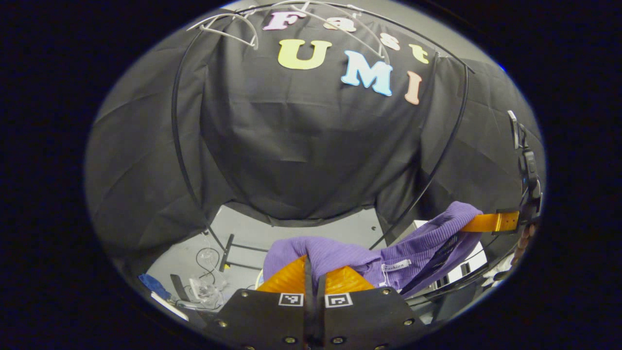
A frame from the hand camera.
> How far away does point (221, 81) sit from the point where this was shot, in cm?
63.4 centimetres from the camera.
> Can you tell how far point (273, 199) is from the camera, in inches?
It's roughly 44.0 inches from the lens.
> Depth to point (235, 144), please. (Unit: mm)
Point (235, 144) sits about 862 millimetres away.
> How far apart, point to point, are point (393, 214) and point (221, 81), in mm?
That's roughly 1877 millimetres.
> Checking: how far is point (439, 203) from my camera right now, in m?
About 0.919 metres.
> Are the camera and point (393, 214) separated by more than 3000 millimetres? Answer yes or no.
No.
